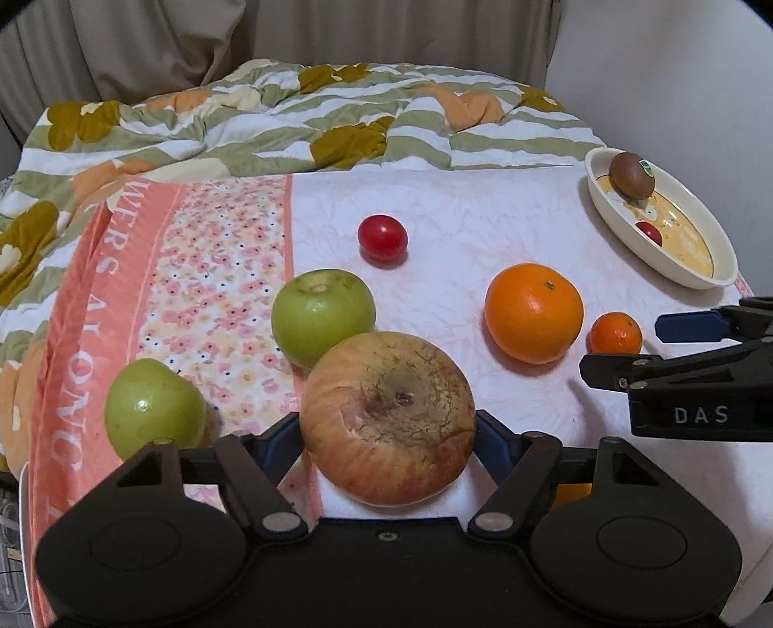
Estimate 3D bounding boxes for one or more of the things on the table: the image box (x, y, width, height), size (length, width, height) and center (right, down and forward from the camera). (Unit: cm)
large orange: [485, 263, 99, 101], [5.4, 4.4, 4.3], [7.8, 0.4, 18.9] cm

